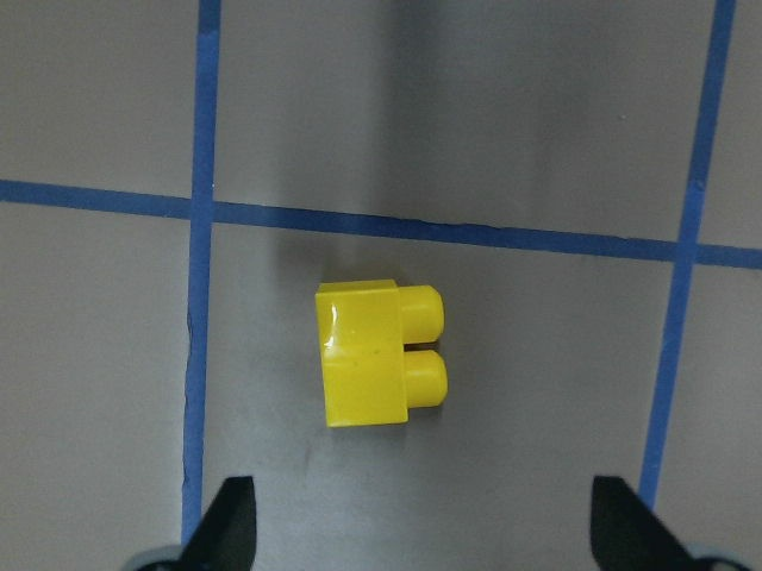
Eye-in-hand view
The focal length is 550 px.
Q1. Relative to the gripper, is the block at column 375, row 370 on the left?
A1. Yes.

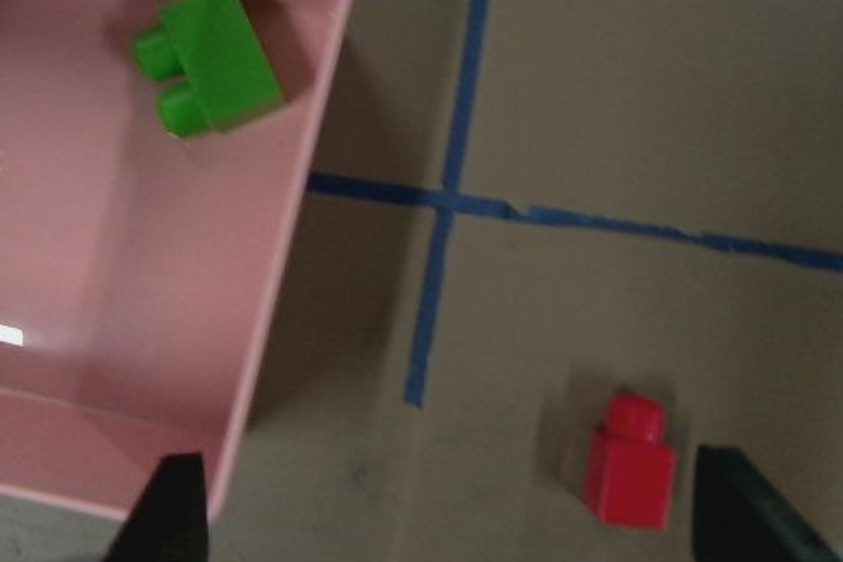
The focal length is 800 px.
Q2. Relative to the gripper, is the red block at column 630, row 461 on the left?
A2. No.

